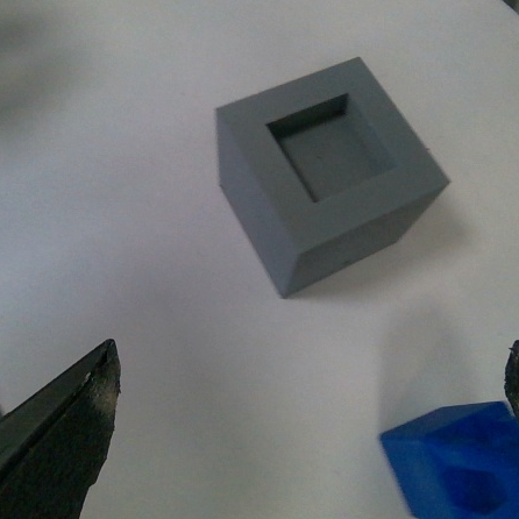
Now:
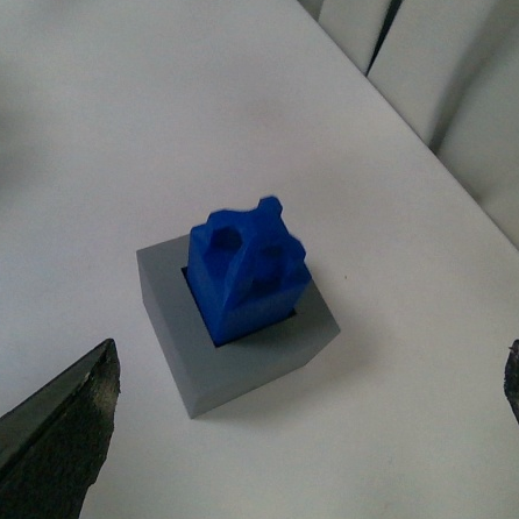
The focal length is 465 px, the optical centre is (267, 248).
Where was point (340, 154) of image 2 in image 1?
[404, 19]
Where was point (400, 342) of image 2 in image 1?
[498, 210]
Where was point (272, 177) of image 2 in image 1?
[336, 48]
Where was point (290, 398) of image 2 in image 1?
[386, 275]
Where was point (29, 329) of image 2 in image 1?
[103, 229]
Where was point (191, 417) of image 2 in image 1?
[283, 296]
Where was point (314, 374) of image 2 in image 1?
[408, 249]
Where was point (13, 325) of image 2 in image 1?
[86, 225]
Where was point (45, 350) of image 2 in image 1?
[123, 248]
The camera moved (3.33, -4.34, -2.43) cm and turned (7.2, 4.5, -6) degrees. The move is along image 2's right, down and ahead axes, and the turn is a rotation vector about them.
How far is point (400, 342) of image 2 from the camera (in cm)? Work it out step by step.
In image 1: (498, 210)
Lens distortion: small
Without the rotation = (498, 210) rotated by (-7.2, -4.5, 6) degrees = (454, 290)
Disparity in x = 454 - 400 = 54 px
Pixels from centre = 454 - 267 = 187 px
Depth = (focal length * move right - pixels from centre * move ahead) / disparity = (465 * 3.33 - 187 * (-2.43)) / 54 = (1548.45 - (-454.41)) / 54 = 2002.86 / 54 = 37.1 cm
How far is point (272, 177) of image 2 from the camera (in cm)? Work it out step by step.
In image 1: (336, 48)
Lens distortion: small
Without the rotation = (336, 48) rotated by (-7.2, -4.5, 6) degrees = (313, 121)
Disparity in y = 121 - 177 = -56 px
Pixels from centre = 121 - 248 = -127 px
Depth = (focal length * move down - pixels from centre * move ahead) / disparity = (465 * (-4.34) - (-127) * (-2.43)) / (-56) = (-2018.1 - 308.61) / (-56) = -2326.71 / (-56) = 41.5 cm
